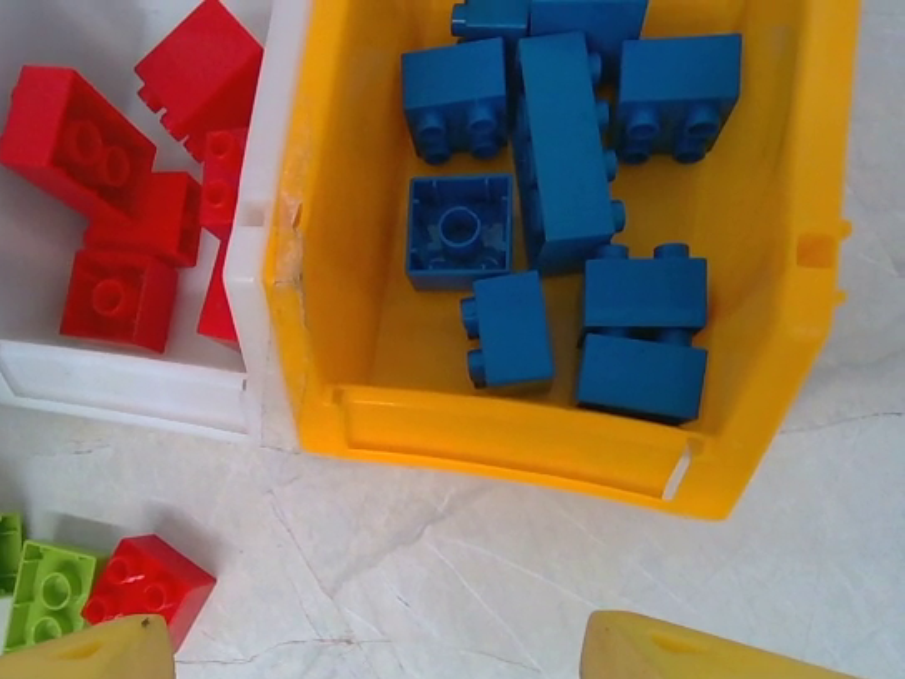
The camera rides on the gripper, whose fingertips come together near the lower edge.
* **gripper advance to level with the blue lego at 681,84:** 13 cm
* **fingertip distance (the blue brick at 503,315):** 12 cm
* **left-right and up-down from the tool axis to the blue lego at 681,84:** right by 9 cm / up by 7 cm
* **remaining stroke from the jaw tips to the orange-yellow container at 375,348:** 14 cm
